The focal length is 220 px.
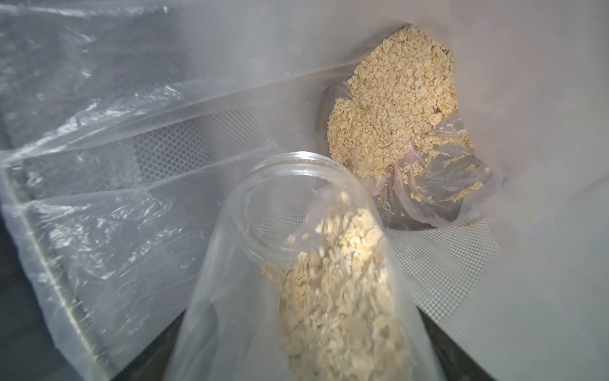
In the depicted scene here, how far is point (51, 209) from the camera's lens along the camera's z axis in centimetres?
9.3

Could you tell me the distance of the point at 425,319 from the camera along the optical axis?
8.1cm

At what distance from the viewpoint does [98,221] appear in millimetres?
94

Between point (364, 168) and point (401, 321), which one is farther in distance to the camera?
point (364, 168)

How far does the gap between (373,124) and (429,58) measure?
7.4cm

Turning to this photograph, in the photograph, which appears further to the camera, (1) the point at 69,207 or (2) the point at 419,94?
(2) the point at 419,94

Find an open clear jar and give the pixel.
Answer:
[291,266]

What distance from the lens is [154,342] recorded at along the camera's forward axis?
7.1 centimetres

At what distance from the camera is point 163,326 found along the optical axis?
0.382 ft

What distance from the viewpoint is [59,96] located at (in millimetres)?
78

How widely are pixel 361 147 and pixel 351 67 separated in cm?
8.6

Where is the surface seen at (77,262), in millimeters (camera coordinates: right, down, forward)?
(-100, 30, 96)

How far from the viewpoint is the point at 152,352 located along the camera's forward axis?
0.221 ft

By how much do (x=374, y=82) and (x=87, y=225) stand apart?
255 millimetres

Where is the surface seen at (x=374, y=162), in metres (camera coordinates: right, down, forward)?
(0.082, -0.030, 0.262)

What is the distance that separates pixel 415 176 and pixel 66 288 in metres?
0.28

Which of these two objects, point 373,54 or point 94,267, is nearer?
point 94,267

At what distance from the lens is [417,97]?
22.4cm
